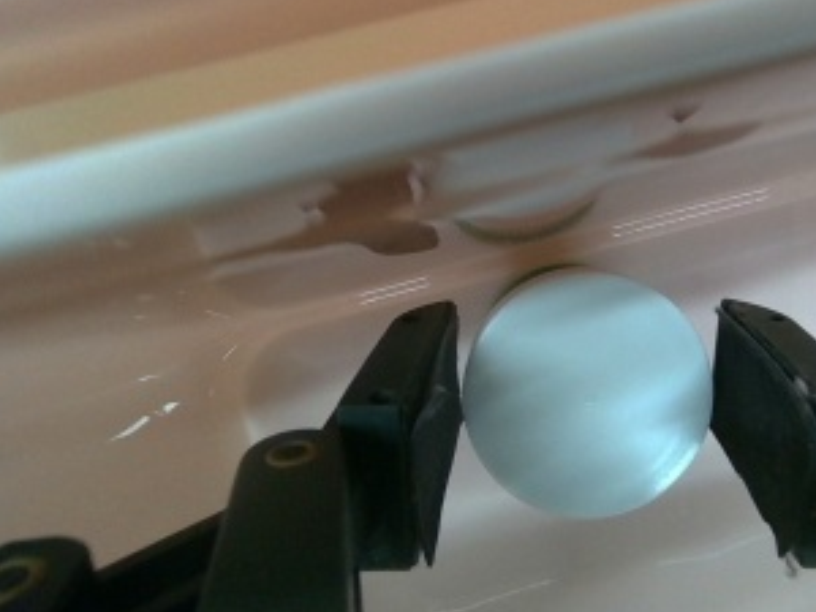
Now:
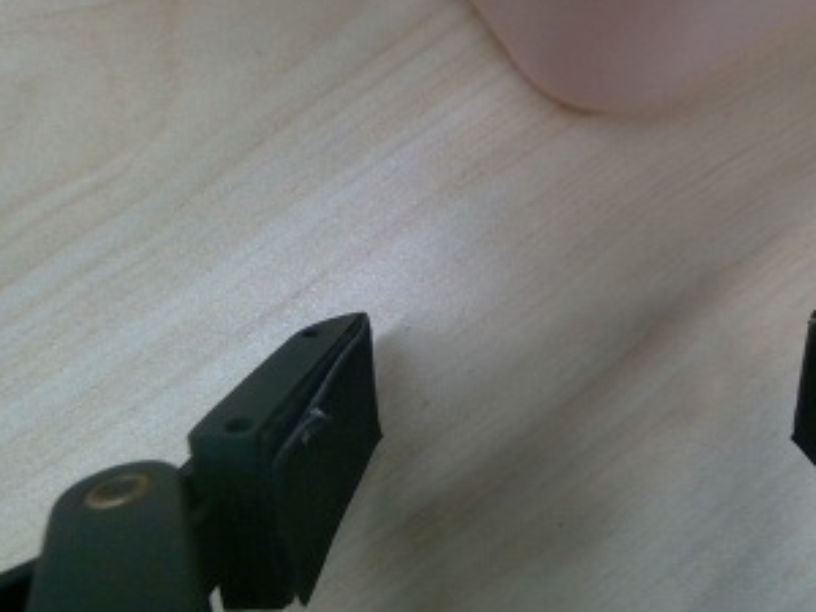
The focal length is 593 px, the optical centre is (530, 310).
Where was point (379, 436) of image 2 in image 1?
on the gripper
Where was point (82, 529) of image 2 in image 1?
on the gripper
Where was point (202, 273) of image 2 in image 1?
out of view
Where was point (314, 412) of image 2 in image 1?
on the gripper
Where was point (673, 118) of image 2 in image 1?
out of view
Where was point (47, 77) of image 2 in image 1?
out of view
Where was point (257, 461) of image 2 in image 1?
on the gripper
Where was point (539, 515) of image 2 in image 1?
out of view
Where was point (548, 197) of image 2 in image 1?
out of view
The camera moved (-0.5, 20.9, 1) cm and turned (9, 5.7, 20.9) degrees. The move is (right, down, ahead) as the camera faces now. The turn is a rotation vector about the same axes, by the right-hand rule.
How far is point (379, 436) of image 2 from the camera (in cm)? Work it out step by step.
Match in image 1: it moves with the camera, so can't triangulate
Depth ≈ 10.9 cm
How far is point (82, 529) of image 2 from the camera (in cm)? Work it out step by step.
Match in image 1: it moves with the camera, so can't triangulate
Depth ≈ 5.6 cm
